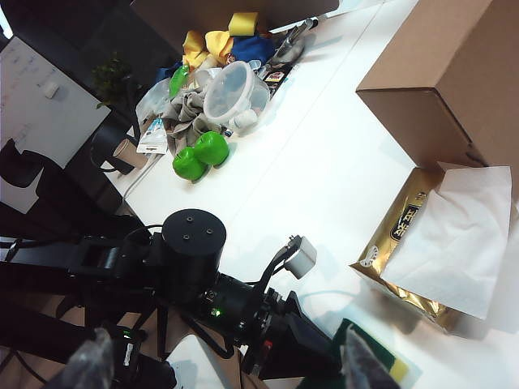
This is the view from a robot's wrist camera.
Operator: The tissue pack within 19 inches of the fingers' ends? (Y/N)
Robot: Y
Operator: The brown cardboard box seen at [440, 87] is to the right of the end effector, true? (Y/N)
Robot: Y
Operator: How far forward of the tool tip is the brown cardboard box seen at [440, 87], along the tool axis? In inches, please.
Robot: 8.7
